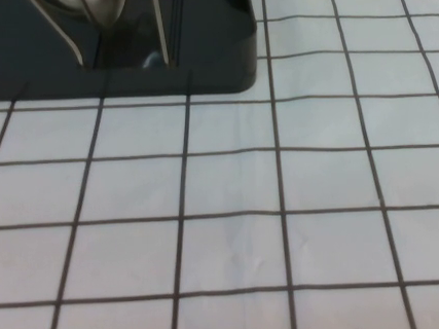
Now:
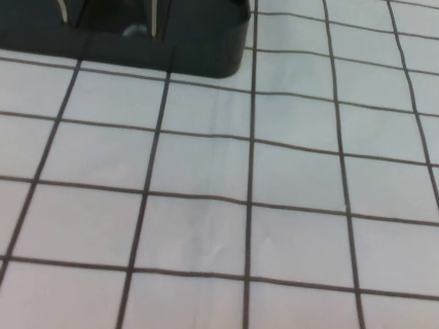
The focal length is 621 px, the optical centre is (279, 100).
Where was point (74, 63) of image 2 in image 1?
[97, 102]
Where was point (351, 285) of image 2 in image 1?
[394, 279]
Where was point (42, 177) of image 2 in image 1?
[81, 218]
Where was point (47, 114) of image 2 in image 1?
[78, 156]
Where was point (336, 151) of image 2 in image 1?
[363, 146]
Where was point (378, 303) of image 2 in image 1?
[425, 294]
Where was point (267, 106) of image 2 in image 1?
[288, 112]
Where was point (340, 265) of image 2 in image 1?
[381, 261]
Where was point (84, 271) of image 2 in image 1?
[133, 304]
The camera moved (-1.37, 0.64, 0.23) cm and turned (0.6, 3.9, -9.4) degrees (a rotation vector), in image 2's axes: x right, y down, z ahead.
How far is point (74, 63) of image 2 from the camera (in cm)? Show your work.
Same point in image 1: (97, 102)
Lens distortion: small
Corrected for the turn = (97, 102) rotated by (-0.6, -3.9, 9.4) degrees = (52, 75)
Shift in x = 52 - 74 = -22 px
Pixels from centre = 52 - 279 = -227 px
Depth = (focal length × move right - pixels from centre × move ahead) / shift = (621 × (-1.37) - (-227) × 0.23) / (-22) = (-850.77 - (-52.21)) / (-22) = -798.56 / (-22) = 36.3 cm
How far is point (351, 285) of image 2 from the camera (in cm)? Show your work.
Same point in image 1: (394, 279)
Lens distortion: small
Corrected for the turn = (394, 279) rotated by (-0.6, -3.9, 9.4) degrees = (320, 297)
Shift in x = 320 - 351 = -31 px
Pixels from centre = 320 - 279 = 41 px
Depth = (focal length × move right - pixels from centre × move ahead) / shift = (621 × (-1.37) - 41 × 0.23) / (-31) = (-850.77 - 9.43) / (-31) = -860.2 / (-31) = 27.7 cm
